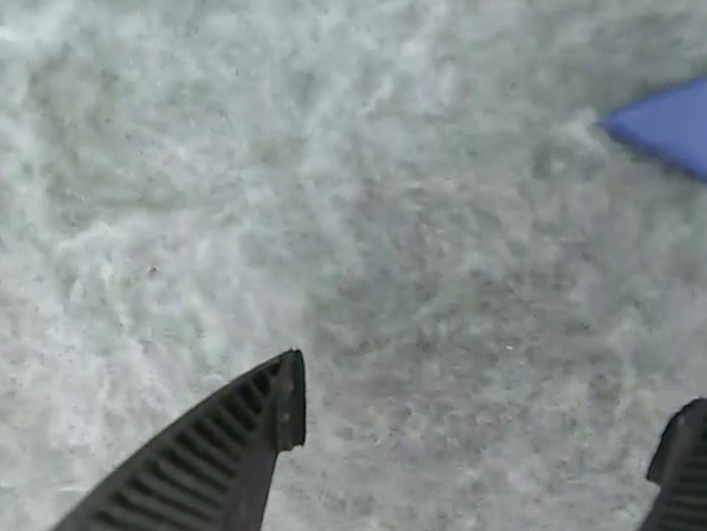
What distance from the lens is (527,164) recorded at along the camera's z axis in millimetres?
134

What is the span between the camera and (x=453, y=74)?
0.13 meters

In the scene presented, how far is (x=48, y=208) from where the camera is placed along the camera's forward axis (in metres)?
0.13

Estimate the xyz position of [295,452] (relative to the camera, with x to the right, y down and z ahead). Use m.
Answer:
(-0.013, 0.043, 0.141)

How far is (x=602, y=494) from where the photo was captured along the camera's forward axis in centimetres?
14.6

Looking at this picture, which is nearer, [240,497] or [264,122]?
[240,497]

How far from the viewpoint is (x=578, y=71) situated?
131 mm

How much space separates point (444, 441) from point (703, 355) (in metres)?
0.06

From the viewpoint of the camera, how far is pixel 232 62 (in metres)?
0.13

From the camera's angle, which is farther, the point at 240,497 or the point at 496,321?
the point at 496,321

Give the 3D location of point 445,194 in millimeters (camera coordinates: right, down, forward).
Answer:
(20, -15, 134)

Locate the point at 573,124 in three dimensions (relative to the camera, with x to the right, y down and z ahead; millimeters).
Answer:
(47, -30, 133)

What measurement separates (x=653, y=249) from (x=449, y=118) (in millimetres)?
55

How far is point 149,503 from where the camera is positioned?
0.09 m

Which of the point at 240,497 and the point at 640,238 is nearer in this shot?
the point at 240,497

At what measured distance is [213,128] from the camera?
0.13m

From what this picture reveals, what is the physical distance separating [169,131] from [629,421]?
12.2 centimetres

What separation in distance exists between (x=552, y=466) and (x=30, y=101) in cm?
14.0

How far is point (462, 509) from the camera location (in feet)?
0.47

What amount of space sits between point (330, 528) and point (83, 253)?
3.30 inches
